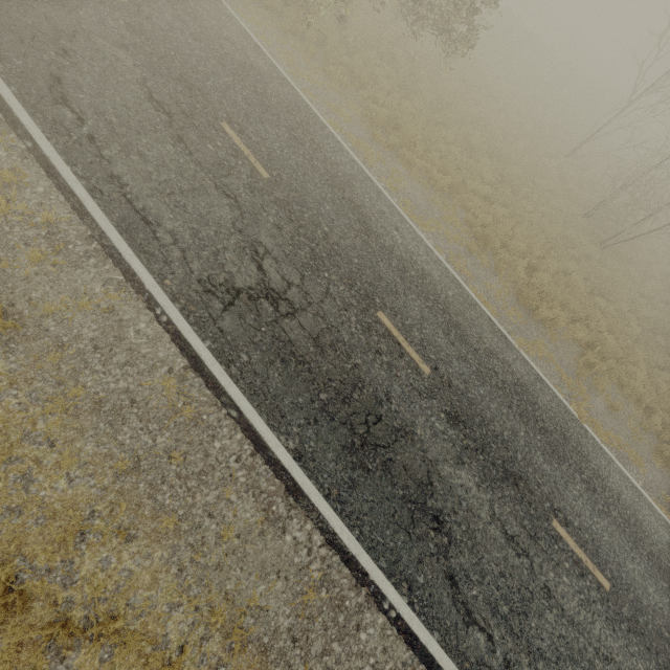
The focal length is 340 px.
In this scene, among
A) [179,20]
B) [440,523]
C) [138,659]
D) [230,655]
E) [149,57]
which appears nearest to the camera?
[138,659]

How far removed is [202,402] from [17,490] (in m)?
2.28

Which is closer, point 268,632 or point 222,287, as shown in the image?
point 268,632

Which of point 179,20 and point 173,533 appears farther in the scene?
point 179,20

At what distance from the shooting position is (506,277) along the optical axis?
1147 cm

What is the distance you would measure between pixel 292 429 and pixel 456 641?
4.23m

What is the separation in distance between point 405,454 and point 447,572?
6.48 feet

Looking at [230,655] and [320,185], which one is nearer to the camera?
[230,655]

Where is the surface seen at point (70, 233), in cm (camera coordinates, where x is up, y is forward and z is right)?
(167, 554, -437)

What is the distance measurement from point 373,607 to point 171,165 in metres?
8.70

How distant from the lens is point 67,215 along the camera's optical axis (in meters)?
5.64

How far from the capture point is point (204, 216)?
6633 millimetres

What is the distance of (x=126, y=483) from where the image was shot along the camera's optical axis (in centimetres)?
448

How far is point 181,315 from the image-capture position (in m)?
5.64

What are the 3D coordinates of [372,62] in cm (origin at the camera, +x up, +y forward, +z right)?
(1122, 1378, 153)

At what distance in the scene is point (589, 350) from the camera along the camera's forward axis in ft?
36.6

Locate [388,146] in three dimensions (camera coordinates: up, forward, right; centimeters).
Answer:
(654, 1159, 187)

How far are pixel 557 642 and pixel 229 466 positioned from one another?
6699mm

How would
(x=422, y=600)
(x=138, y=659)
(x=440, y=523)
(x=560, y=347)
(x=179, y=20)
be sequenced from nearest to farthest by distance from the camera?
(x=138, y=659) → (x=422, y=600) → (x=440, y=523) → (x=179, y=20) → (x=560, y=347)

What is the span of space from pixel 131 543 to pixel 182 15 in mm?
12533

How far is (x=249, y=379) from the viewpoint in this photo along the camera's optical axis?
5.67 m

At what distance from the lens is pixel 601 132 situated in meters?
29.8

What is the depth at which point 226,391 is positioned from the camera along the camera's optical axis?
5449 mm
